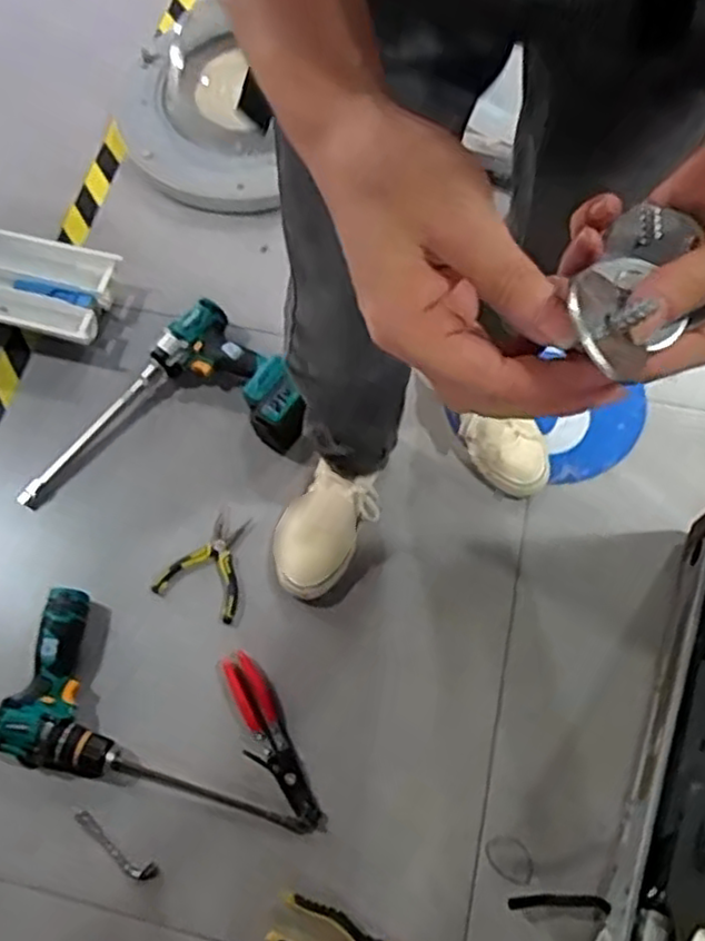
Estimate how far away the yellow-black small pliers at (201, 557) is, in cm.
101.2
